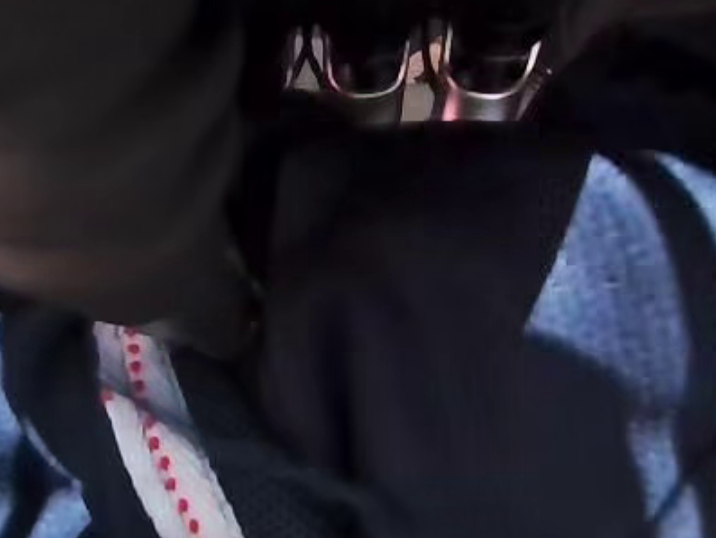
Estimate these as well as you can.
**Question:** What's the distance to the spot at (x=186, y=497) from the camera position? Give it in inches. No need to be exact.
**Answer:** Roughly 3 inches.

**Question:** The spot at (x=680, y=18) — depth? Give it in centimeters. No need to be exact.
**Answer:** I'd estimate 15 centimeters.

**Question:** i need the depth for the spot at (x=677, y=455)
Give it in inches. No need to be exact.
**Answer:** Roughly 3 inches.

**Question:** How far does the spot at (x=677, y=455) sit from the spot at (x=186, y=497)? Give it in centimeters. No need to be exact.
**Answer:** Close to 7 centimeters.

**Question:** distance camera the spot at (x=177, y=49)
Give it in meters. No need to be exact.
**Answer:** Looks like 0.06 meters.

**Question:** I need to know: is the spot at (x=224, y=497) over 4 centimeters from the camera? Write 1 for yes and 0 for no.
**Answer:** 1

